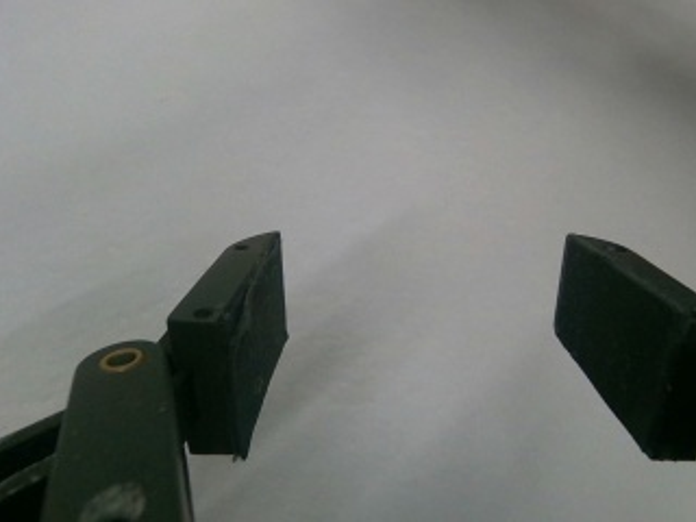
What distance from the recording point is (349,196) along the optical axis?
169mm

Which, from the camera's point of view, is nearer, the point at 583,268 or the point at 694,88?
the point at 583,268

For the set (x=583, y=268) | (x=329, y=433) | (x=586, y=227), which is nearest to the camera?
(x=583, y=268)

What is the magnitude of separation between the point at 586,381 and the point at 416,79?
13.7cm

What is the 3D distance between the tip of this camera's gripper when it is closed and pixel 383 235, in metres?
0.055

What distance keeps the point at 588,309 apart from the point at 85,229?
13.9 centimetres

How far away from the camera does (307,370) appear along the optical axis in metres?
0.141

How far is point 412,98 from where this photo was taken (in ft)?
0.639

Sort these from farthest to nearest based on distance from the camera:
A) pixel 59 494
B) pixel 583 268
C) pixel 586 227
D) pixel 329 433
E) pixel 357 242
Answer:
pixel 586 227, pixel 357 242, pixel 329 433, pixel 583 268, pixel 59 494

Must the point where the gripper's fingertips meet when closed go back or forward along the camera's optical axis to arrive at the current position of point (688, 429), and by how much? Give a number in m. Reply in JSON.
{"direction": "back", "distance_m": 0.041}

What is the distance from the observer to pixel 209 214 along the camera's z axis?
156 millimetres

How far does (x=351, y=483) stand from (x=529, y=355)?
0.072 meters

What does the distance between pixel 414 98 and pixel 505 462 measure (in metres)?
0.141

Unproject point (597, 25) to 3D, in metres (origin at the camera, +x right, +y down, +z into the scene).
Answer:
(0.134, -0.127, 0.245)

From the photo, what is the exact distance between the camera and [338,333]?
0.147 metres

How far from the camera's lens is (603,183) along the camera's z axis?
0.197 m

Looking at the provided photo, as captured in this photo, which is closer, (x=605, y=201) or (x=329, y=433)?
(x=329, y=433)

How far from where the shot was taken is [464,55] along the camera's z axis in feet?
0.697

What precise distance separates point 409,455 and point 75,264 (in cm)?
11.2

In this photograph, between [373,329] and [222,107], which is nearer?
[373,329]

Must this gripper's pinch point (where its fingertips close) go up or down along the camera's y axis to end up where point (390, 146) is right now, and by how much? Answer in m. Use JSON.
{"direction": "up", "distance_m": 0.046}

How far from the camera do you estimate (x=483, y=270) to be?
16.7cm

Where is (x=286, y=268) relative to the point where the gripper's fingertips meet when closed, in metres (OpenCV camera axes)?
(-0.036, 0.000, 0.042)

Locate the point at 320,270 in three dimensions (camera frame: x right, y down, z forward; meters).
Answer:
(-0.009, 0.003, 0.155)

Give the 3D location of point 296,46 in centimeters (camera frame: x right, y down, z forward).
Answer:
(-2.1, -8.8, 19.4)

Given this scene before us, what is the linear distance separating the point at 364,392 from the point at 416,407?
0.055ft

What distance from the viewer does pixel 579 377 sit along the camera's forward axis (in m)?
0.157
